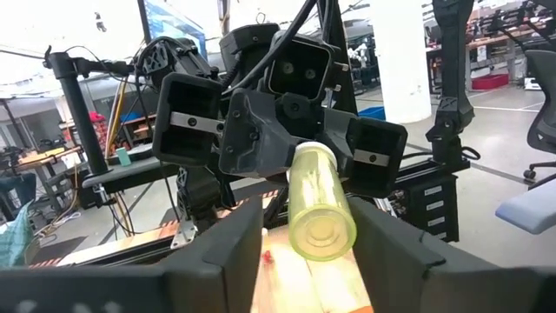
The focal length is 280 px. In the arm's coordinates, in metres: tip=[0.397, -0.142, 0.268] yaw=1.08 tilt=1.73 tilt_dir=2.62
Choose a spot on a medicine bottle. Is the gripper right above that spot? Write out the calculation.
Medicine bottle: at (321, 209)
Spot straight below the gripper: (306, 208)
Error right in the image: about 0.004 m
Error up in the image: about -0.020 m
Image right, in the arm's axes = (cos(yaw), sin(yaw)) = (cos(1.08), sin(1.08)) = (0.471, 0.882)
Image up, in the arm's axes = (-sin(yaw), cos(yaw)) = (-0.882, 0.471)
Move = error right * image right + error up * image up = 0.004 * (0.471, 0.882) + (-0.020) * (-0.882, 0.471) = (0.020, -0.006) m
New position = tip + move = (0.397, -0.142) + (0.020, -0.006) = (0.417, -0.148) m
Length of the move = sqrt(0.020^2 + (-0.006)^2) = 0.021 m
Lined up (within 0.02 m)? 0.021 >= 0.02, so no
